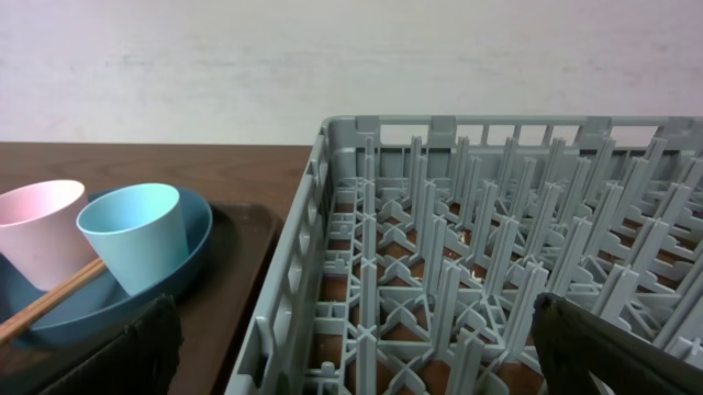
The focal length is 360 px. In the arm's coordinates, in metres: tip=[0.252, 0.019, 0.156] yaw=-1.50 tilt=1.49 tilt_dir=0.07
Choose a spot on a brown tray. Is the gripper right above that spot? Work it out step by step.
Brown tray: at (215, 305)
Spot straight below the gripper: below the picture
Error right in the picture ≈ -0.127 m
Error up in the picture ≈ 0.164 m
Picture right, in the arm's axes = (cos(yaw), sin(yaw)) = (cos(-1.50), sin(-1.50)) = (0.071, -0.997)
Picture up, in the arm's axes = (-sin(yaw), cos(yaw)) = (0.997, 0.071)
Move = error right · picture right + error up · picture up = -0.127 · (0.071, -0.997) + 0.164 · (0.997, 0.071) = (0.154, 0.138) m
New position = tip + move = (0.252, 0.019) + (0.154, 0.138) = (0.406, 0.157) m
Distance to move = √(0.154² + 0.138²) = 0.207 m
Lined up (within 0.02 m)? 0.207 ≥ 0.02, so no
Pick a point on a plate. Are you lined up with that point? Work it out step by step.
Plate: at (108, 308)
Spot straight below the gripper: below the picture
Error right in the picture ≈ -0.174 m
Error up in the picture ≈ 0.113 m
Picture right, in the arm's axes = (cos(yaw), sin(yaw)) = (cos(-1.50), sin(-1.50)) = (0.071, -0.997)
Picture up, in the arm's axes = (-sin(yaw), cos(yaw)) = (0.997, 0.071)
Move = error right · picture right + error up · picture up = -0.174 · (0.071, -0.997) + 0.113 · (0.997, 0.071) = (0.100, 0.182) m
New position = tip + move = (0.252, 0.019) + (0.100, 0.182) = (0.352, 0.201) m
Distance to move = √(0.100² + 0.182²) = 0.208 m
Lined up (within 0.02 m)? 0.208 ≥ 0.02, so no
